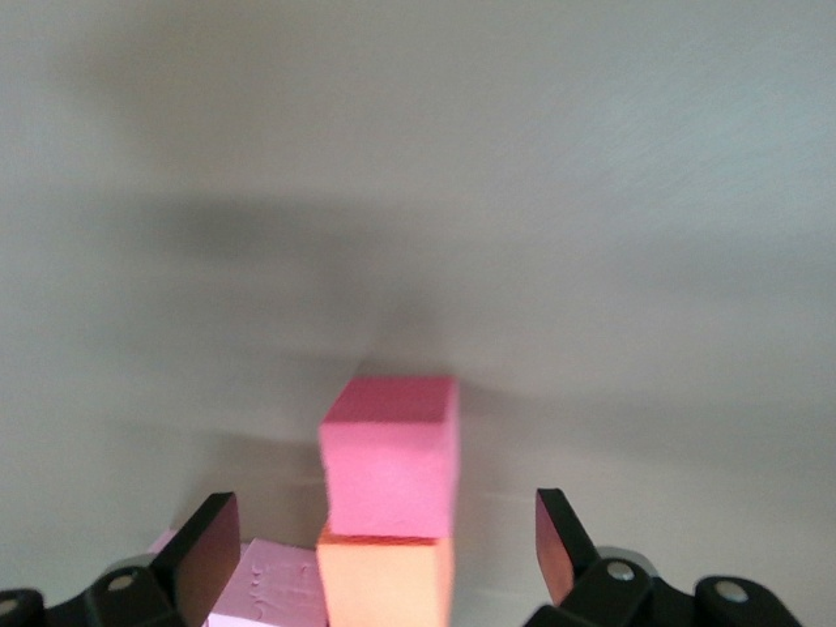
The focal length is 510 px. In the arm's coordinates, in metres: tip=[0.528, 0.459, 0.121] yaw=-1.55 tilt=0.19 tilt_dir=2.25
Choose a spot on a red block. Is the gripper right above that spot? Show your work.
Red block: pixel (391, 455)
Where the gripper would land: (419, 408)
Offset right in the image ≈ -0.011 m
Offset up in the image ≈ -0.018 m
Image right, in the arm's axes = (cos(yaw), sin(yaw)) = (cos(-1.55), sin(-1.55)) = (0.021, -1.000)
Image up, in the arm's axes = (-sin(yaw), cos(yaw)) = (1.000, 0.021)
Move = offset right × image right + offset up × image up = -0.011 × (0.021, -1.000) + (-0.018) × (1.000, 0.021) = (-0.018, 0.011) m
Goal = tip + move = (0.528, 0.459) + (-0.018, 0.011) = (0.510, 0.470) m
Distance to move = √((-0.018)² + 0.011²) = 0.021 m
Lined up (within 0.02 m)? 0.021 ≥ 0.02, so no
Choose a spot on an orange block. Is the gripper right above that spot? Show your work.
Orange block: pixel (385, 583)
Where the gripper would land: (419, 408)
Offset right in the image ≈ -0.016 m
Offset up in the image ≈ -0.086 m
Image right, in the arm's axes = (cos(yaw), sin(yaw)) = (cos(-1.55), sin(-1.55)) = (0.021, -1.000)
Image up, in the arm's axes = (-sin(yaw), cos(yaw)) = (1.000, 0.021)
Move = offset right × image right + offset up × image up = -0.016 × (0.021, -1.000) + (-0.086) × (1.000, 0.021) = (-0.086, 0.014) m
Goal = tip + move = (0.528, 0.459) + (-0.086, 0.014) = (0.442, 0.473) m
Distance to move = √((-0.086)² + 0.014²) = 0.087 m
Lined up (within 0.02 m)? 0.087 ≥ 0.02, so no
